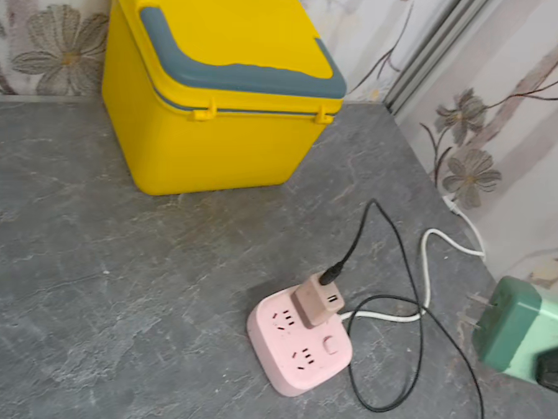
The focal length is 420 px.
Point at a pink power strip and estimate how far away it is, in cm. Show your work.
Location: (306, 355)
Opposite edges: (276, 293), (321, 383)
Size in the image = √((321 - 276)² + (383 - 293)²) = 101 px
Real size ≈ 9.8 cm
Depth = focal length × real size / size in the image = 420 × 9.8 / 101 = 40.8 cm
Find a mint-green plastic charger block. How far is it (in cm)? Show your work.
Location: (534, 321)
Opposite edges: (519, 377), (552, 293)
Size in the image = √((552 - 519)² + (377 - 293)²) = 90 px
Real size ≈ 4.2 cm
Depth = focal length × real size / size in the image = 420 × 4.2 / 90 = 19.6 cm
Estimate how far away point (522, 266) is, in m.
0.781
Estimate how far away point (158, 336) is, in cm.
38.8
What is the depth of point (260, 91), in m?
0.388
